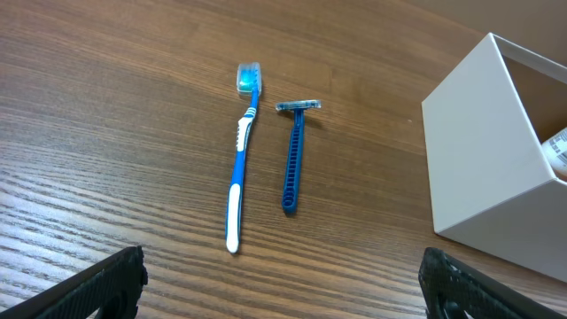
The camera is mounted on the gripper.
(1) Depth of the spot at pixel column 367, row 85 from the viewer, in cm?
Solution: 35.6cm.
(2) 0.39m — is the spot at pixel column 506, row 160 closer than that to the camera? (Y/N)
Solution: Y.
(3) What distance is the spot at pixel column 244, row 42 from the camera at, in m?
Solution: 0.331m.
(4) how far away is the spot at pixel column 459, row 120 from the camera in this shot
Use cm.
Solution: 27.7cm.
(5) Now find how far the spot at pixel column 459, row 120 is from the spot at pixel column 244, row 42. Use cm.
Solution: 24.3cm.
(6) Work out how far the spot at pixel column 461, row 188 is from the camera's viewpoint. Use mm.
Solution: 244mm.
